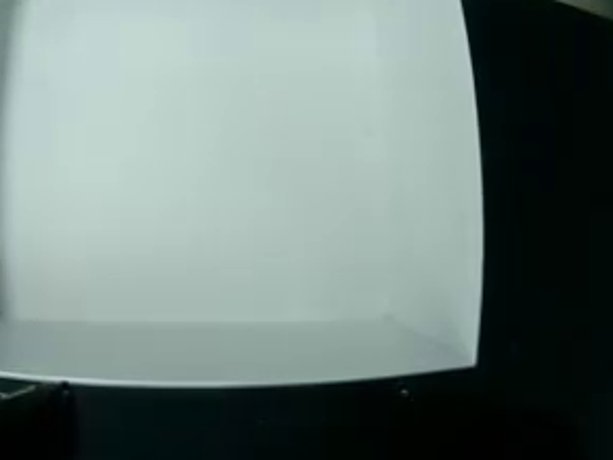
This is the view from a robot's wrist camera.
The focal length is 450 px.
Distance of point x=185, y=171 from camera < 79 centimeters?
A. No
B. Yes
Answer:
B
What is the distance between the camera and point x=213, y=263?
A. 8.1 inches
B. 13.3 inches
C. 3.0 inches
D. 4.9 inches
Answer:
B
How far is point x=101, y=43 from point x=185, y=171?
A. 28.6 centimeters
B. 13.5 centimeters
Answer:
B
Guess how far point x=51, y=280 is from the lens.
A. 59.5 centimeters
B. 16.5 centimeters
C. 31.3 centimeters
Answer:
C
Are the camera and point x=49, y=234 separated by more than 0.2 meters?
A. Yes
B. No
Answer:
A
